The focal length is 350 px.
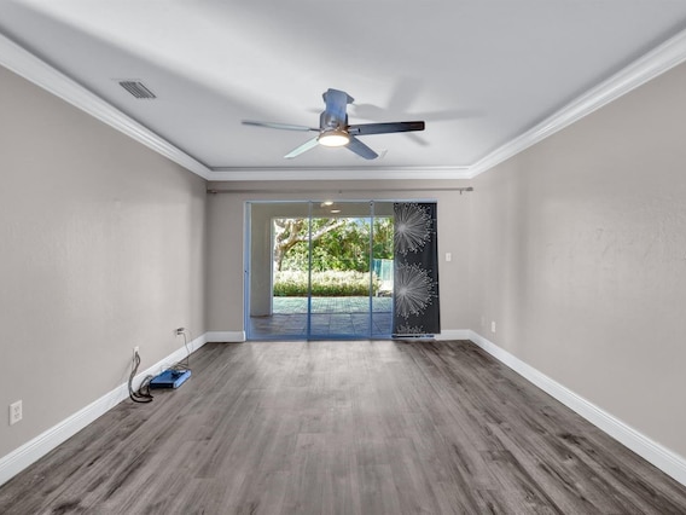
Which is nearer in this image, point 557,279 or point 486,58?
point 486,58

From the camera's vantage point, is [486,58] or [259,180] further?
[259,180]

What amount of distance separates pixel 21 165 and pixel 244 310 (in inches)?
134

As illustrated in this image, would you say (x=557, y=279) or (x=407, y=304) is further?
(x=407, y=304)

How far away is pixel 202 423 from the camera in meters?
2.75

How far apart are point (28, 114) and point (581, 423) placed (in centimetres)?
440

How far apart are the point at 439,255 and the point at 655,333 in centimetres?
308

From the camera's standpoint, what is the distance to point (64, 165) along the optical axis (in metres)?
2.51

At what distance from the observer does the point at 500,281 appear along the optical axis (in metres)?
4.30

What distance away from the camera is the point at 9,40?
2002mm

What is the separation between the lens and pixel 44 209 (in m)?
2.32

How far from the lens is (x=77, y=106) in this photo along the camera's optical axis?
2.63 m

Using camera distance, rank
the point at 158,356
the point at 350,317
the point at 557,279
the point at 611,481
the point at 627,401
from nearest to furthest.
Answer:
1. the point at 611,481
2. the point at 627,401
3. the point at 557,279
4. the point at 158,356
5. the point at 350,317

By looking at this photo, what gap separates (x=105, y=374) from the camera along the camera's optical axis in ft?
9.67

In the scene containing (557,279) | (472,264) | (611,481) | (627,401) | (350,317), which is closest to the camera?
(611,481)

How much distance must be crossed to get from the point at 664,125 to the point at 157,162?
4.27m

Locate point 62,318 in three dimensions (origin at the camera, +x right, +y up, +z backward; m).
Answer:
(-1.96, -0.43, -2.48)

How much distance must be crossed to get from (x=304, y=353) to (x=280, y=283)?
2.21 meters

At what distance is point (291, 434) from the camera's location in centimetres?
257

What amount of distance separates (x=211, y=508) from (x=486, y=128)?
3719mm

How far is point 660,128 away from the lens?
2191mm

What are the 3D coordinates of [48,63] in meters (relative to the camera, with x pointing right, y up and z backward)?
(-1.89, 1.25, -2.28)

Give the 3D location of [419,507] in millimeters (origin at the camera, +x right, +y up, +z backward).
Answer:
(398, -1291, -1834)
